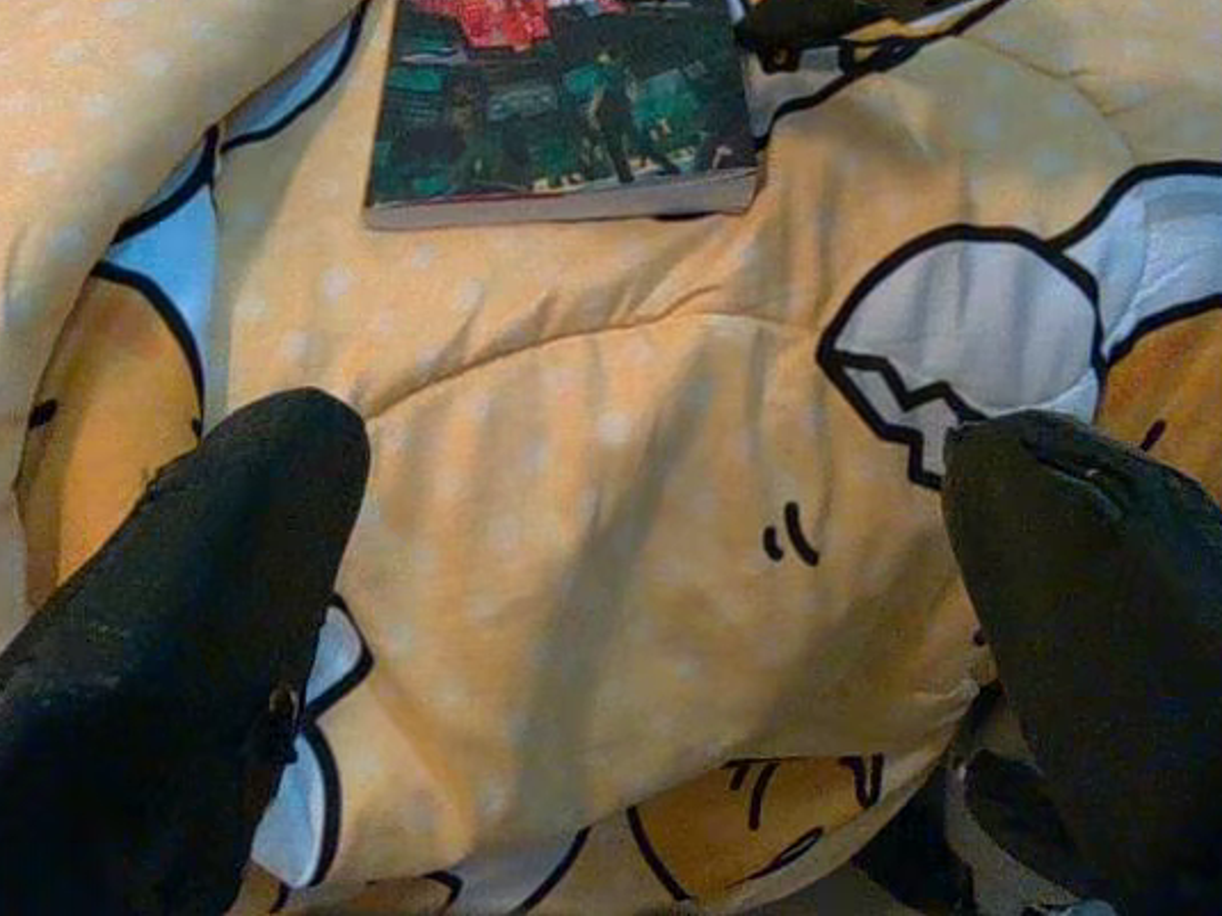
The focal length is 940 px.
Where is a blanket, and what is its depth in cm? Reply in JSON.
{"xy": [649, 652], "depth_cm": 33.0}
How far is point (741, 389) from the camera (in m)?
0.310
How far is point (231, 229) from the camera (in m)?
0.309
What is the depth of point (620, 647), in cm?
32.3
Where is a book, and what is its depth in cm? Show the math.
Position in the image: (544, 99)
Opposite edges: (392, 52), (731, 34)
Apparent size = sqrt((731 - 392)^2 + (52 - 34)^2) = 339 px
True size ≈ 13.0 cm
Distance from the camera = focal length * true size / apparent size = 940 * 13.0 / 339 = 36.0 cm
